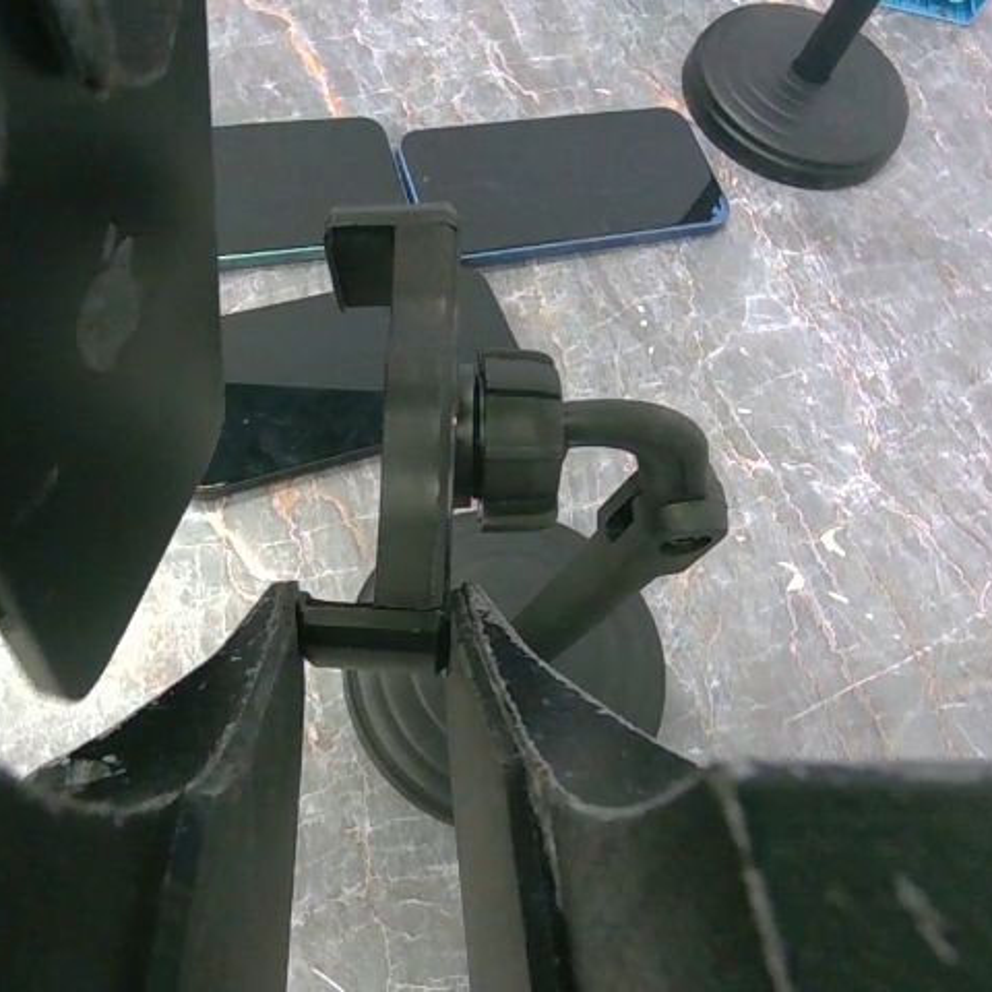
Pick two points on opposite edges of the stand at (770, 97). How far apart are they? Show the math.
True span ≈ 11.3 cm
Edges: (687, 102), (904, 91)
Apparent span = √((904 − 687)² + (102 − 91)²) = 217 px
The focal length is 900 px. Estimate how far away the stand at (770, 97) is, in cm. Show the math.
Distance from the camera = focal length × true span ÷ apparent span = 900 × 11.3 ÷ 217 = 46.9 cm
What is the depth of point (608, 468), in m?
0.355
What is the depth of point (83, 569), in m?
0.140
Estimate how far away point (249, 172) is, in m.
0.382
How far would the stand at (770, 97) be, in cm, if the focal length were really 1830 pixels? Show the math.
Distance from the camera = focal length × true span ÷ apparent span = 1830 × 11.3 ÷ 217 = 95.3 cm
